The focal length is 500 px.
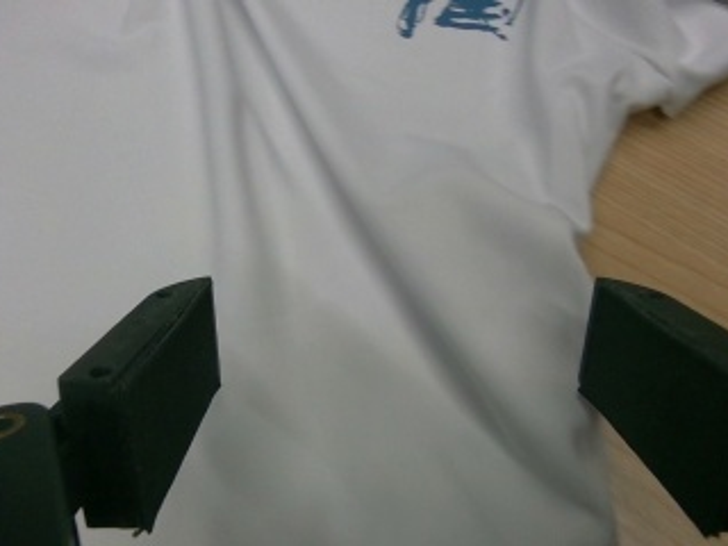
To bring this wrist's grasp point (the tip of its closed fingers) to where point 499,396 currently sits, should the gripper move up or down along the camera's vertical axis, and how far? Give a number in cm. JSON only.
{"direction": "down", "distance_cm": 2.0}

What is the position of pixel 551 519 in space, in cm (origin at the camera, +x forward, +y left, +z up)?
(11.1, -4.2, -5.5)

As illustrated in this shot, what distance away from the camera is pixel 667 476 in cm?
7.5

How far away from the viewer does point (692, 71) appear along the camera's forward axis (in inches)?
6.39

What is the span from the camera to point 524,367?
0.343 feet

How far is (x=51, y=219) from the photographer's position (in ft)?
0.485

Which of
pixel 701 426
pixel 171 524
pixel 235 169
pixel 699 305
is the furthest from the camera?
pixel 235 169

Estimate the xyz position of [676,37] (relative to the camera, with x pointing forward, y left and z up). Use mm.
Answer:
(163, -103, 78)

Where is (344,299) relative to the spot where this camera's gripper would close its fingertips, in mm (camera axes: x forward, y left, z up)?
(8, 12, 0)

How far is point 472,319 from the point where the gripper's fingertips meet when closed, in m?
0.026

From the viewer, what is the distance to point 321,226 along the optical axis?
0.141 metres

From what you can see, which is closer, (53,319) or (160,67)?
(53,319)

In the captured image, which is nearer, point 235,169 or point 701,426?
point 701,426

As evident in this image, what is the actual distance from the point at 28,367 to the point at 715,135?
20.6 centimetres

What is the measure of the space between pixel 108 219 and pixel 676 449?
15.0cm

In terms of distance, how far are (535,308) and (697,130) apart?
93mm

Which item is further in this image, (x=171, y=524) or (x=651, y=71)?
(x=651, y=71)

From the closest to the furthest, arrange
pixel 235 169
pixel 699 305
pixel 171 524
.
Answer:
pixel 171 524 < pixel 699 305 < pixel 235 169

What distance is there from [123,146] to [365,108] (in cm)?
7.9

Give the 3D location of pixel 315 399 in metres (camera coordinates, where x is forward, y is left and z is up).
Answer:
(0.111, 0.011, -0.028)

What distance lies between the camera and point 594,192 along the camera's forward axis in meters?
0.146

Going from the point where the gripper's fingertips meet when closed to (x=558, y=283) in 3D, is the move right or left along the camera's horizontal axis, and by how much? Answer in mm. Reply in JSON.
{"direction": "right", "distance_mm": 38}

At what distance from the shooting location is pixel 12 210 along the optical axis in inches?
5.88

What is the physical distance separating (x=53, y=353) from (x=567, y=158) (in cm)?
15.4

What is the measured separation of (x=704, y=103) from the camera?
159 millimetres

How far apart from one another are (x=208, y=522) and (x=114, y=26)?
172 mm

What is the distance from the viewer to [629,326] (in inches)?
3.22
